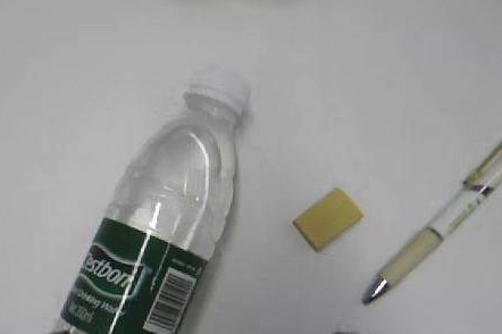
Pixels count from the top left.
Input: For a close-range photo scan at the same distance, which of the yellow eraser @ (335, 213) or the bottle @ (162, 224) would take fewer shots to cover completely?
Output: the yellow eraser
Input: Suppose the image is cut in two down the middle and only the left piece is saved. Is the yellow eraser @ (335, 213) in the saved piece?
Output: no
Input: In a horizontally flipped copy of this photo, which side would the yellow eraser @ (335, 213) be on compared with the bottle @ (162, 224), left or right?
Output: left
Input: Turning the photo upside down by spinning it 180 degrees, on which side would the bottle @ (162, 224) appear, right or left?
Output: right
